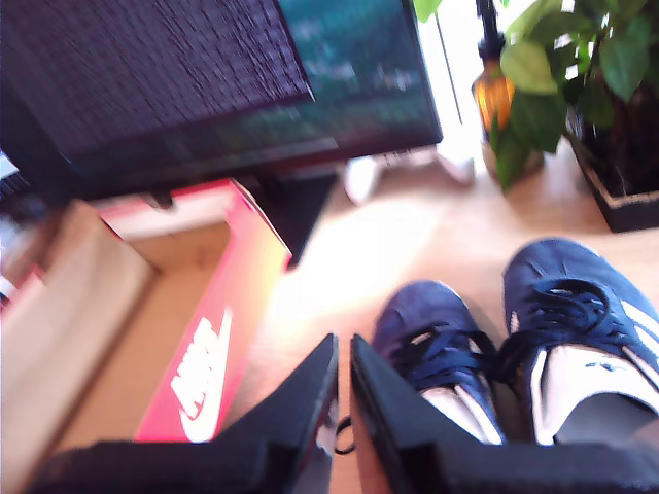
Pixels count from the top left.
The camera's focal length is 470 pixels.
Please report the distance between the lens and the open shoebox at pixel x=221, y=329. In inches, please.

16 inches.

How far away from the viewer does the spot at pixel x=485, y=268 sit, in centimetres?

44 centimetres.

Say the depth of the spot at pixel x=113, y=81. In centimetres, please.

48 centimetres.

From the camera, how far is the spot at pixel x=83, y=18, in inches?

17 inches.

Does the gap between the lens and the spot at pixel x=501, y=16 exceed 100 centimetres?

No.

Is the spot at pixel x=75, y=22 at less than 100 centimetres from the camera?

Yes.

